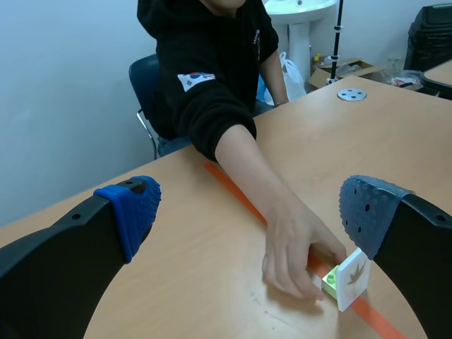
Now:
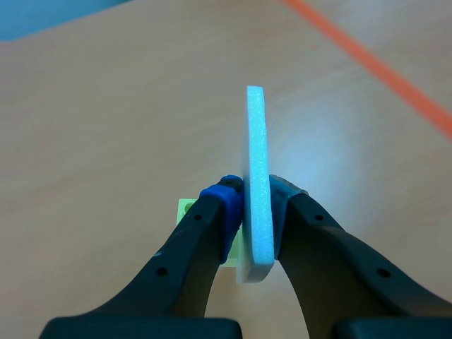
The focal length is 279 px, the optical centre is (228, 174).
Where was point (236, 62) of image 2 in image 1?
[179, 215]
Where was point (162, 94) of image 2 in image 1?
hidden
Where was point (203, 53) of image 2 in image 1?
[159, 210]
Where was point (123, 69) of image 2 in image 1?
hidden
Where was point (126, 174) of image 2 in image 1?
[111, 293]
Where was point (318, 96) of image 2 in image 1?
[223, 232]
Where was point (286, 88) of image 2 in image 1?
[206, 229]
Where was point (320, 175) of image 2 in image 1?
[220, 280]
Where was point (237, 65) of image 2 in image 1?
[179, 216]
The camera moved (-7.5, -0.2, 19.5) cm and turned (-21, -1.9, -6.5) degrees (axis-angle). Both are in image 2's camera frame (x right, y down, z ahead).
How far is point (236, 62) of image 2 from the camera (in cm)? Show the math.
In image 1: (179, 215)
Lens distortion: small
Corrected for the turn = (179, 215) rotated by (21, 1.9, 6.5) degrees = (189, 106)
Parallax in x = 189 - 236 = -47 px
Pixels from centre = 189 - 228 = -39 px
Depth = (focal length * move right - pixels from centre * move ahead) / parallax = (279 * (-7.5) - (-39) * 19.5) / (-47) = (-2092.5 - (-760.5)) / (-47) = -1332 / (-47) = 28.3 cm
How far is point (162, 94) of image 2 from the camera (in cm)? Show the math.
In image 1: hidden, so can't triangulate
Depth ≈ 27.1 cm
